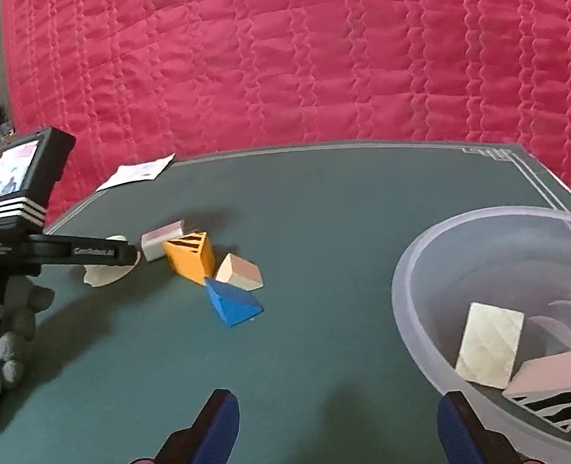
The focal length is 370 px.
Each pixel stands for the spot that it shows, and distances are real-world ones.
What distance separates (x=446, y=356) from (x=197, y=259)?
0.612ft

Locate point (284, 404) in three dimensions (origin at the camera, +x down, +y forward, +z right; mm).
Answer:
(86, 171, -2)

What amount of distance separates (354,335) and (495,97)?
556 mm

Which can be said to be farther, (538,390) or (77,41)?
(77,41)

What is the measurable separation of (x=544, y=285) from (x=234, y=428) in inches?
9.04

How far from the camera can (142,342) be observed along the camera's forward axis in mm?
235

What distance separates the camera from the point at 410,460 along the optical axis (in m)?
0.129

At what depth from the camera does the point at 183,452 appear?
0.246ft

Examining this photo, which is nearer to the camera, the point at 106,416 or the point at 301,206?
the point at 106,416

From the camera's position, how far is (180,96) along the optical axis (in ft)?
2.248

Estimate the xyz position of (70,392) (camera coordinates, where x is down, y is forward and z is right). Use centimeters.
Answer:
(9.9, 20.1, -15.1)

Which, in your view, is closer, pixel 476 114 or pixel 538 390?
pixel 538 390

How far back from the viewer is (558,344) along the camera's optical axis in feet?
0.528

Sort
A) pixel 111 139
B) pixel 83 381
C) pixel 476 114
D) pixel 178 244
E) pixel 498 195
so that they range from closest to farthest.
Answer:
pixel 83 381
pixel 178 244
pixel 498 195
pixel 476 114
pixel 111 139

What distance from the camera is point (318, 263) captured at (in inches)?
11.23

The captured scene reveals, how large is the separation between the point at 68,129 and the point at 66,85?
4.51 inches

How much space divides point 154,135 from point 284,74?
0.985 feet

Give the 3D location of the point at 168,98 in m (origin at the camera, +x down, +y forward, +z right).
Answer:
(-0.278, 0.691, -0.241)

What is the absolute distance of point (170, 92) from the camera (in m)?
0.686

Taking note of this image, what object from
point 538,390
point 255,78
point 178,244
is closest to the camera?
point 538,390

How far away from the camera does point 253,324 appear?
23.2 cm

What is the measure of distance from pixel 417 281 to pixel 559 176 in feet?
1.901

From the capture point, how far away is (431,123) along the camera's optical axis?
0.595m
